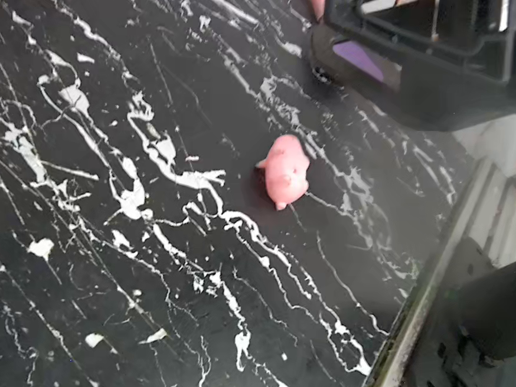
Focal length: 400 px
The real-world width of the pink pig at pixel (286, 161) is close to 0.035 m.
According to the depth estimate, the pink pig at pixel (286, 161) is 0.285 m from the camera.
